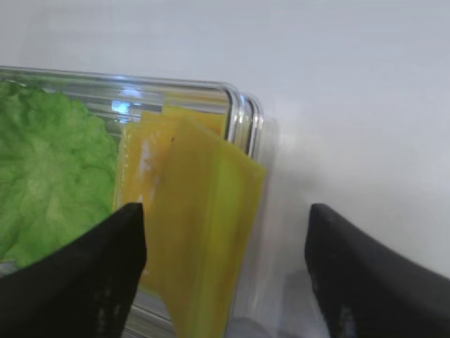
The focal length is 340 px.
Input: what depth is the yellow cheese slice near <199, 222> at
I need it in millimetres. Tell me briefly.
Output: Looks like 139 millimeters.
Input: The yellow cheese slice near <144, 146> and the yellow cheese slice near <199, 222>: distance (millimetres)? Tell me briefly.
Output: They're about 68 millimeters apart.
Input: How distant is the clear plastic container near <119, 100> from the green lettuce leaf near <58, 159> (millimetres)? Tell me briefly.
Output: approx 56 millimeters
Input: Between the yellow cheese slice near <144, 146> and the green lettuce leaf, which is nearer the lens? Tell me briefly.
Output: The yellow cheese slice is in front.
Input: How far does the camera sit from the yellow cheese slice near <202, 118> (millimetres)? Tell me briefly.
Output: Maybe 178 millimeters.
